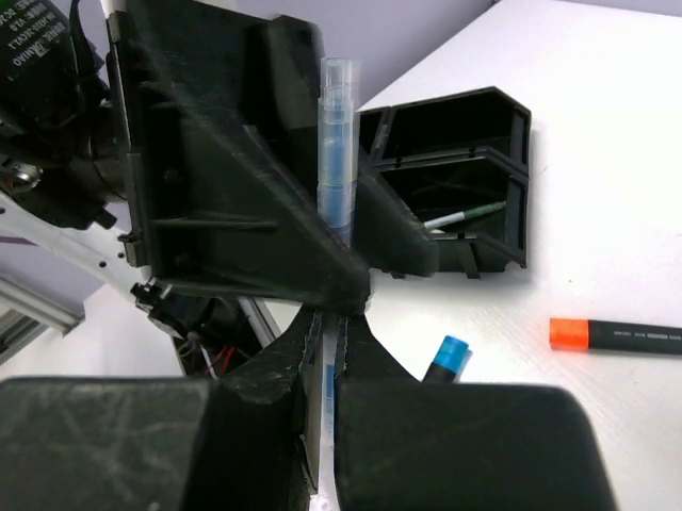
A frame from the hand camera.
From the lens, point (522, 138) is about 51.3 centimetres away.
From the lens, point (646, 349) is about 34.7 centimetres away.
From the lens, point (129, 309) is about 68.6 centimetres away.
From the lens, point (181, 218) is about 14.6 centimetres away.
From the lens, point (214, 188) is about 14.1 centimetres away.
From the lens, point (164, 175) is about 14.4 centimetres away.
